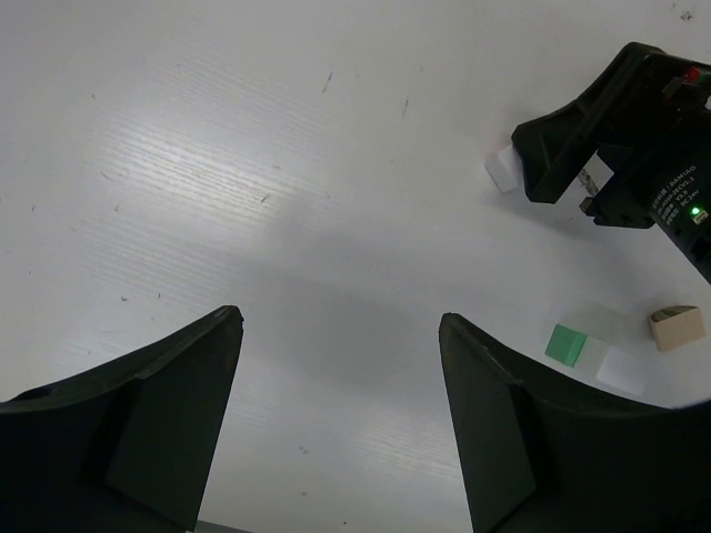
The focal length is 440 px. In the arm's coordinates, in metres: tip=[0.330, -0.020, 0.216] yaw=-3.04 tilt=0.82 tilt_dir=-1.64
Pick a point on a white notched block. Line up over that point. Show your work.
White notched block: pixel (502, 166)
Going straight down, the gripper lands at: (303, 270)
Error right in the picture ≈ 0.160 m
Error up in the picture ≈ 0.086 m
Picture right, in the arm's axes = (cos(yaw), sin(yaw)) = (cos(-3.04), sin(-3.04)) = (-0.995, -0.101)
Picture up, in the arm's axes = (-sin(yaw), cos(yaw)) = (0.101, -0.995)
Move = error right × picture right + error up × picture up = 0.160 × (-0.995, -0.101) + 0.086 × (0.101, -0.995) = (-0.151, -0.102) m
New position = tip + move = (0.330, -0.020) + (-0.151, -0.102) = (0.179, -0.122) m
Length of the move = √((-0.151)² + (-0.102)²) = 0.182 m
Lined up before moving (within 0.02 m)? 0.182 ≥ 0.02, so no
